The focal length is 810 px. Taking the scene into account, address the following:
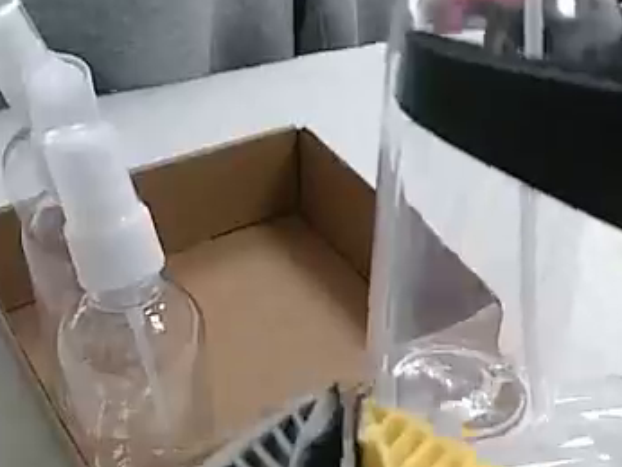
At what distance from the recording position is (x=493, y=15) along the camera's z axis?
0.436 feet

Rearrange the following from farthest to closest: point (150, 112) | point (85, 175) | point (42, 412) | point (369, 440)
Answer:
1. point (150, 112)
2. point (42, 412)
3. point (85, 175)
4. point (369, 440)

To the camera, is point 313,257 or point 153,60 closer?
point 313,257

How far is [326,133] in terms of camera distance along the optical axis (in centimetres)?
51.4

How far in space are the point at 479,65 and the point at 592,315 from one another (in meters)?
0.285

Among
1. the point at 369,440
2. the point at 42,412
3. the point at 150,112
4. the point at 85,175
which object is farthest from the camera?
the point at 150,112

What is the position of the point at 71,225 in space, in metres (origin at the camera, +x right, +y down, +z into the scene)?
(-0.066, -0.002, 0.235)

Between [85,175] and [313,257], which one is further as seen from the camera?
[313,257]

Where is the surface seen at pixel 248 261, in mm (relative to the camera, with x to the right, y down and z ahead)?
(-30, 14, 407)

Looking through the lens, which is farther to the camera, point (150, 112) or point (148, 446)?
point (150, 112)

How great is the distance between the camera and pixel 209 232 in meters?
0.420

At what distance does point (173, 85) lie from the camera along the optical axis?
573mm

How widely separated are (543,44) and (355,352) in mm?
244

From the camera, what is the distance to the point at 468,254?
14.6 cm

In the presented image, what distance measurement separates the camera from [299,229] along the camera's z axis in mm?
435

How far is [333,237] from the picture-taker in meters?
0.420

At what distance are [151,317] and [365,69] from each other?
371 mm

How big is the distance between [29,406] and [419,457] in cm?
26.2

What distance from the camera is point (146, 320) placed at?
257 millimetres

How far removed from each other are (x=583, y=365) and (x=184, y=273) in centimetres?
19.2

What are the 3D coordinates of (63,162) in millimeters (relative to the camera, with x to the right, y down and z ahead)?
(-65, -19, 225)

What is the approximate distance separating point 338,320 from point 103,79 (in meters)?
0.286

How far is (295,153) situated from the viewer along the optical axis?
422mm
